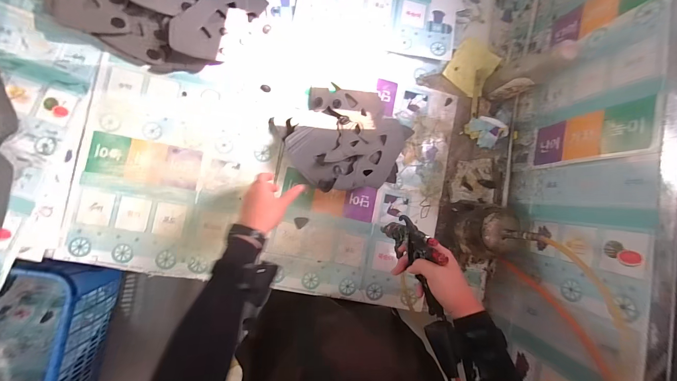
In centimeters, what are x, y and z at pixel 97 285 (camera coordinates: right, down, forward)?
(-92.2, 36.5, 108.9)

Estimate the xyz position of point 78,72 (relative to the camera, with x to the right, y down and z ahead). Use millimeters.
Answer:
(-547, -248, 600)

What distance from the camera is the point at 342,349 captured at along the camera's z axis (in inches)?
17.07

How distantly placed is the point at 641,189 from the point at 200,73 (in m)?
0.840

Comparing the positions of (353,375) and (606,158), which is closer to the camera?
(353,375)

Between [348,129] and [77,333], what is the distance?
1224 mm

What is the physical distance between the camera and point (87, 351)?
3.586 ft

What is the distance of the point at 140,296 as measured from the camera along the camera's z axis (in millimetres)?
1313

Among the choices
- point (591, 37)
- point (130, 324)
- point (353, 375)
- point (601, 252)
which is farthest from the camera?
point (130, 324)

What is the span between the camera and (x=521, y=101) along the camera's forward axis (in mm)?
717

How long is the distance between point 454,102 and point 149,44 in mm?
707

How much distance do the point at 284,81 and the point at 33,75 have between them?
0.512 metres

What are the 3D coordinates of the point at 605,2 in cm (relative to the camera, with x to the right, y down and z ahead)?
(52.8, -37.2, 56.2)

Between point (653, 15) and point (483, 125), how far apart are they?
30.5 centimetres

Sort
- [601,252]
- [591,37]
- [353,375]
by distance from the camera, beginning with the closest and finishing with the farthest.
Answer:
[353,375]
[601,252]
[591,37]

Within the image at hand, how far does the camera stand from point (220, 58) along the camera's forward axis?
2.021 feet

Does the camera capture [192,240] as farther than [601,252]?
Yes

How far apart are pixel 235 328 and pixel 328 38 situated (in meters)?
0.636

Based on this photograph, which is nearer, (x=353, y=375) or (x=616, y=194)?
(x=353, y=375)

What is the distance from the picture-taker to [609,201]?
19.14 inches

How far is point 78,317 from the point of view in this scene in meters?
1.011

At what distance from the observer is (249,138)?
2.094 feet

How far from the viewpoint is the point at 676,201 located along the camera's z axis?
1.297ft
